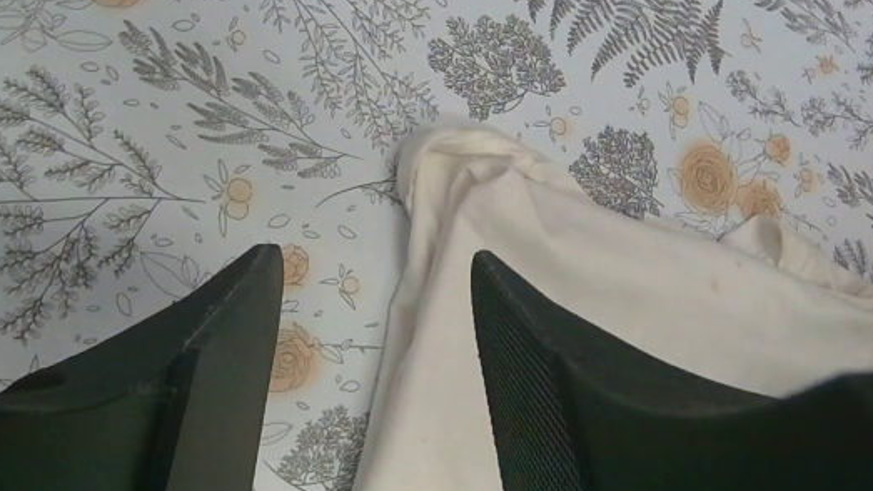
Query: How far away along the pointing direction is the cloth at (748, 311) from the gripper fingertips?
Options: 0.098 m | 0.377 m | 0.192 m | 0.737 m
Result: 0.098 m
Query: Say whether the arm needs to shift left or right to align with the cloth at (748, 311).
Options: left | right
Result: right
